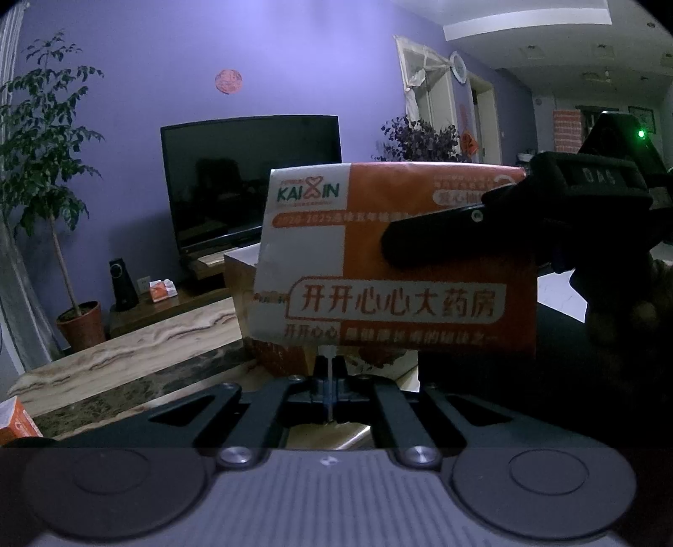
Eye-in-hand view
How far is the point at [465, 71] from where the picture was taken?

288.1 cm

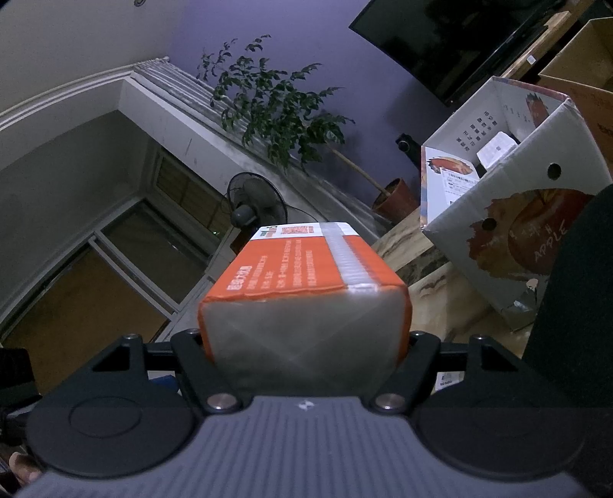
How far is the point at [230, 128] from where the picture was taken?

168.4 cm

